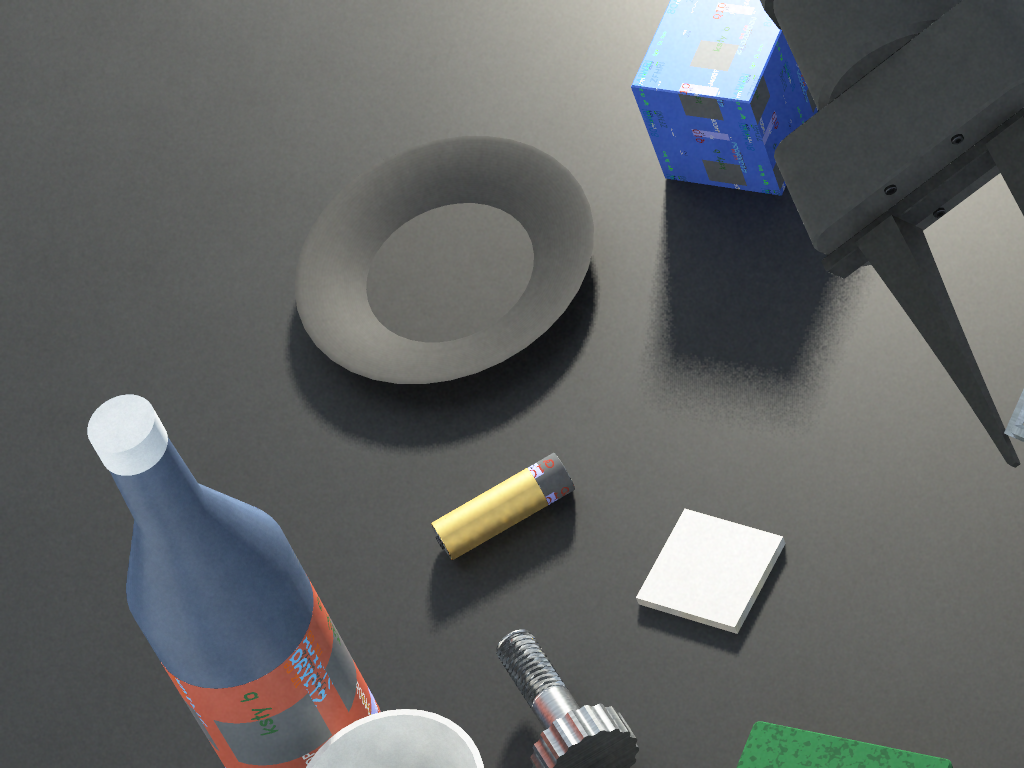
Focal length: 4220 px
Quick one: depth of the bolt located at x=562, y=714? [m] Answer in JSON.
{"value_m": 1.96}
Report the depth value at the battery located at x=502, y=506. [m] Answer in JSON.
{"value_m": 2.06}
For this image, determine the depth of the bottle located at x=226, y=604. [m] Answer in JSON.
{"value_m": 1.84}
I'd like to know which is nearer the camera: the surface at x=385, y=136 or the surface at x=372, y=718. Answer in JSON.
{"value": "surface at x=372, y=718"}
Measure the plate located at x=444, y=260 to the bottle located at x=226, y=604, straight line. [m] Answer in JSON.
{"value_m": 0.39}
